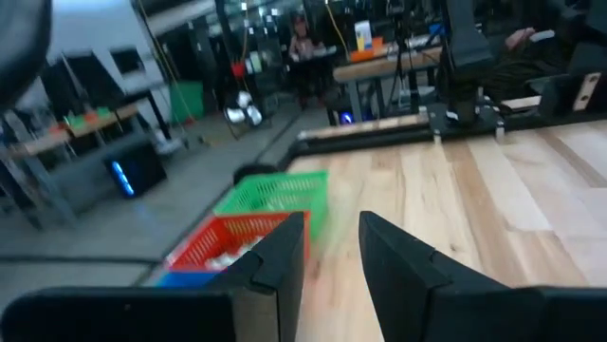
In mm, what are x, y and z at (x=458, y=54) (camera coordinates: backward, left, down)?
(-518, -260, -203)

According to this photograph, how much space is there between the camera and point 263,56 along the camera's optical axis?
171.59 inches

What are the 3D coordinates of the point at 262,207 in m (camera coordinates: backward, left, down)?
(-0.531, 0.074, 0.057)

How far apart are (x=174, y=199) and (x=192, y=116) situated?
2488 mm

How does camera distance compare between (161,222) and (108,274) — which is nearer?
(108,274)

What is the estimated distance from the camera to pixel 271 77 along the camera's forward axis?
446.3 centimetres

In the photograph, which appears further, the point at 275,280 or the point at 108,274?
the point at 108,274

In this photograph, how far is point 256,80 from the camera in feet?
14.704

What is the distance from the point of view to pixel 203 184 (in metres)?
3.122

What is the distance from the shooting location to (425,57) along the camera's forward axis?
1613mm

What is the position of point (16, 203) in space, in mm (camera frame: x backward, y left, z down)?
(-2939, 2790, 285)

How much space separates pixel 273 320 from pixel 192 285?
1.052 ft

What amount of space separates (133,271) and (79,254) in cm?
77.1

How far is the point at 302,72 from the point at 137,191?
2.602 metres

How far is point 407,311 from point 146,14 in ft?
18.727

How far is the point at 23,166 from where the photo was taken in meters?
2.716

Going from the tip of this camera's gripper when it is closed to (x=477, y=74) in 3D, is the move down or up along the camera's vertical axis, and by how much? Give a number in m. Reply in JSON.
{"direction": "up", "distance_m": 0.191}

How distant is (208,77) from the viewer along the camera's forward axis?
16.118ft

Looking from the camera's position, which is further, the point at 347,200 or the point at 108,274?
the point at 108,274

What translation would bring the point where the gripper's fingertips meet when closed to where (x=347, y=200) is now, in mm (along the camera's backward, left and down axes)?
(-383, -57, 24)

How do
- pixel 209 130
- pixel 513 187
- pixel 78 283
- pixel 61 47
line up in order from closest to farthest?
pixel 513 187 < pixel 78 283 < pixel 61 47 < pixel 209 130

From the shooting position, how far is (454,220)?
383 millimetres

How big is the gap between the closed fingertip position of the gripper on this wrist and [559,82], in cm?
32.1

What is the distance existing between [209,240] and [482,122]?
52.1 cm

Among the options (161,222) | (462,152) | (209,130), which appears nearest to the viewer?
(462,152)

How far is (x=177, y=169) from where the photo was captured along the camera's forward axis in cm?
380.7

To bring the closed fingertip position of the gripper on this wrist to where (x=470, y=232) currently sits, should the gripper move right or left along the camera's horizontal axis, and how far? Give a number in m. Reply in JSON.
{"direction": "right", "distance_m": 0.184}
